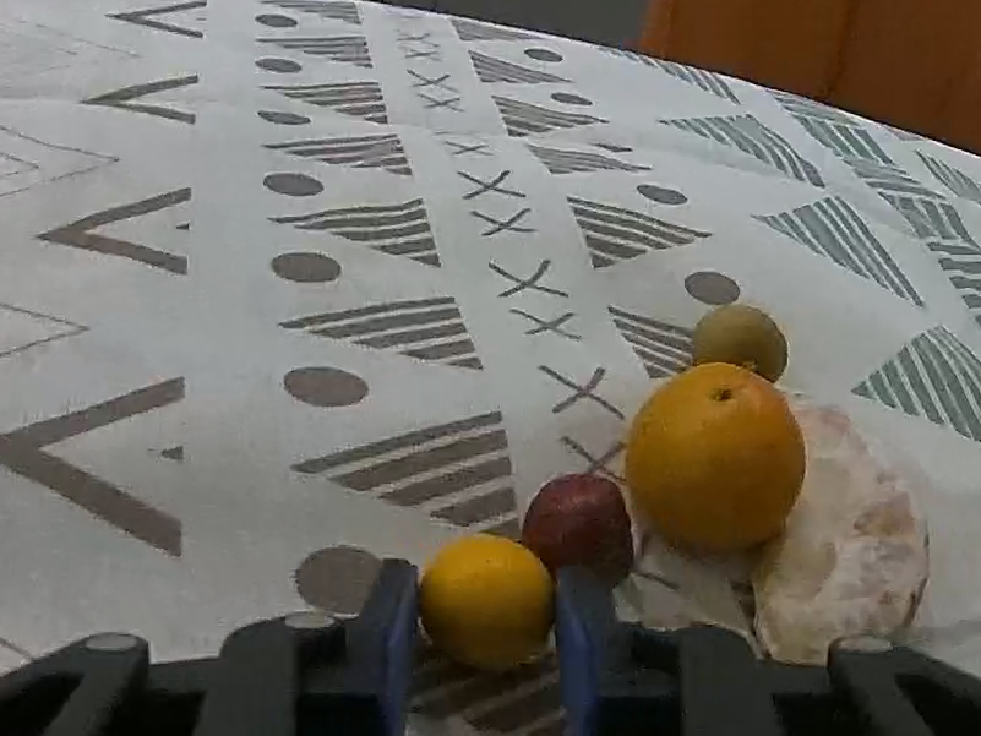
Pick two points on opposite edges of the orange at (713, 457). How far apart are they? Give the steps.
Physical span ≈ 4.1 cm
Opposite edges: (674, 378), (756, 544)
Apparent span = √((756 − 674)² + (544 − 378)²) = 185 px
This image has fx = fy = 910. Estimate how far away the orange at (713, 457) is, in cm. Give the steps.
Depth = focal length × physical span / apparent span = 910 × 4.1 / 185 = 20.2 cm
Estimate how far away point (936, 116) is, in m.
0.781
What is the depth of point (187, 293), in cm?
21.7
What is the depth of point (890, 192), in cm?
39.7
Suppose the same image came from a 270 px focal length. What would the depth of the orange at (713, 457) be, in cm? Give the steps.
Depth = focal length × physical span / apparent span = 270 × 4.1 / 185 = 6.0 cm
